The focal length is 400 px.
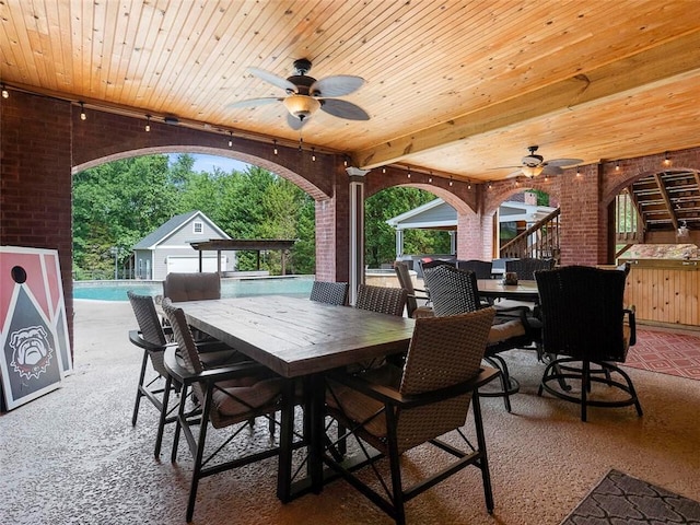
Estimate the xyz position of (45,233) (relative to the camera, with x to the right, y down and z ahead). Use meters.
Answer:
(-3.00, -0.29, 3.98)

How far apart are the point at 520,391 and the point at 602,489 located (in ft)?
4.70

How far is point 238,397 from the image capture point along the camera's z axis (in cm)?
197

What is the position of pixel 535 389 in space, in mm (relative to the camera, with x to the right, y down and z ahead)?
(1574, 1082, 3428)

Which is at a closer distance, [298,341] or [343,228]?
[298,341]

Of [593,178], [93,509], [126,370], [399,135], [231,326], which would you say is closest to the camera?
[93,509]

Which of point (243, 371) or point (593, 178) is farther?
point (593, 178)

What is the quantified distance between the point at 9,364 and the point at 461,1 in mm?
4122

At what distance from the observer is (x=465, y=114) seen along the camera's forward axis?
181 inches

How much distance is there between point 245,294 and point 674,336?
883cm

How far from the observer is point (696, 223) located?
8.75 m

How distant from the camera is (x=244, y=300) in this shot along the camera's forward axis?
3.67 metres

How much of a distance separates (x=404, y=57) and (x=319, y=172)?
308cm

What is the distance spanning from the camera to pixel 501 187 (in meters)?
8.45

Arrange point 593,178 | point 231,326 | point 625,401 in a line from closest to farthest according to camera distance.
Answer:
point 231,326 → point 625,401 → point 593,178

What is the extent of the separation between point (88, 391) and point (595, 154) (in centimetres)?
736

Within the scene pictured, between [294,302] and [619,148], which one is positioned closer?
[294,302]

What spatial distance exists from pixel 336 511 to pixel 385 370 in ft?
2.47

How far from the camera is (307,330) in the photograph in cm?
226

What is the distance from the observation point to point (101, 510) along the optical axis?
1.86 metres

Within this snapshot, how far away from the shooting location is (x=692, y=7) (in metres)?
2.60

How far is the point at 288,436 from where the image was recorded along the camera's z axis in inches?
75.7

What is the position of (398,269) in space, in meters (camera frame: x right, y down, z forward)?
(0.58, 0.08, 4.78)
